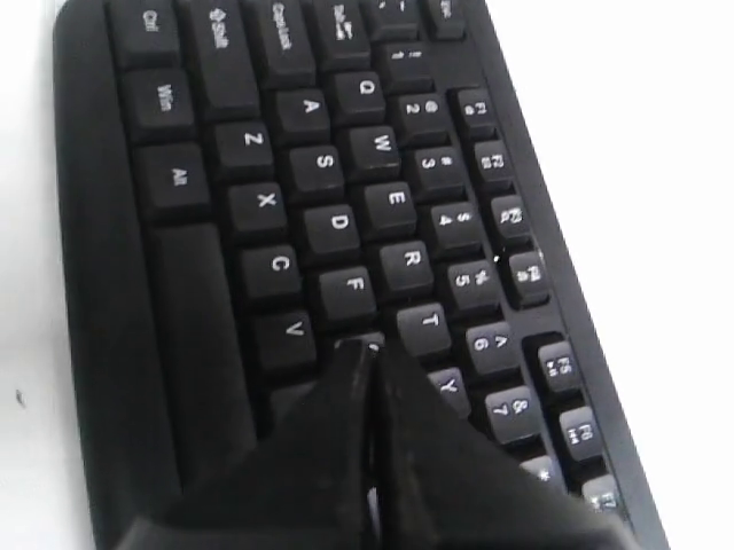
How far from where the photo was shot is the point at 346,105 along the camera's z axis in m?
0.172

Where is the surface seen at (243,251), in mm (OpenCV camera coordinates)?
(-33, 0, 152)

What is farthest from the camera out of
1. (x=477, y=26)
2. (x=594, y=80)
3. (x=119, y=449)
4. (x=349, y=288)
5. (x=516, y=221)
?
(x=594, y=80)

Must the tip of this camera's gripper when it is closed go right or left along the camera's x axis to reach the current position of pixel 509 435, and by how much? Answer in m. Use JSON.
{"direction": "right", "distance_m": 0.038}

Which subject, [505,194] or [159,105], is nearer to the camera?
[159,105]

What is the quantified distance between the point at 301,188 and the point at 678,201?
0.161 metres

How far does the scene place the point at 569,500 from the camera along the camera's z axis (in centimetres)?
6.1

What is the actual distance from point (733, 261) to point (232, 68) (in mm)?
207

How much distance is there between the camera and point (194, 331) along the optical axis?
5.64 inches

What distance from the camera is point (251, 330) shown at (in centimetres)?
14.7

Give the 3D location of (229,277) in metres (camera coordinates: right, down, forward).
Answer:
(-0.036, 0.007, 0.151)

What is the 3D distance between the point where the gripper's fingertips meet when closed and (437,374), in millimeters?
40

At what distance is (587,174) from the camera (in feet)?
0.727

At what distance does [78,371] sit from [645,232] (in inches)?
7.92

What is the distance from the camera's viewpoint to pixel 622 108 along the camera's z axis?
23.6cm

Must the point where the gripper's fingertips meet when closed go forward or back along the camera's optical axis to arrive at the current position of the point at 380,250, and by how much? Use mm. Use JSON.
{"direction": "forward", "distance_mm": 42}

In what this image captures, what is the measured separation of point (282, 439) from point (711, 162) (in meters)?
0.239

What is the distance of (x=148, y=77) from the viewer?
15.9 centimetres

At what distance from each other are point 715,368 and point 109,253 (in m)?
0.213

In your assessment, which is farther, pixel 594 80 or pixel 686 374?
pixel 594 80

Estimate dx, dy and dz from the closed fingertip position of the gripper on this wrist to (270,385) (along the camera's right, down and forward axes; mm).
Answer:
(-26, 1, 25)

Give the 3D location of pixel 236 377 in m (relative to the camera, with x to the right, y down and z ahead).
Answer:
(-0.032, 0.032, 0.143)

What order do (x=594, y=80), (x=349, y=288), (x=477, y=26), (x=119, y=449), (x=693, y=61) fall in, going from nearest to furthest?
(x=119, y=449) < (x=349, y=288) < (x=477, y=26) < (x=594, y=80) < (x=693, y=61)

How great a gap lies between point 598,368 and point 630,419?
0.040m

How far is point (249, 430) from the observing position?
0.140 meters

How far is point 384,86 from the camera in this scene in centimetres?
18.1
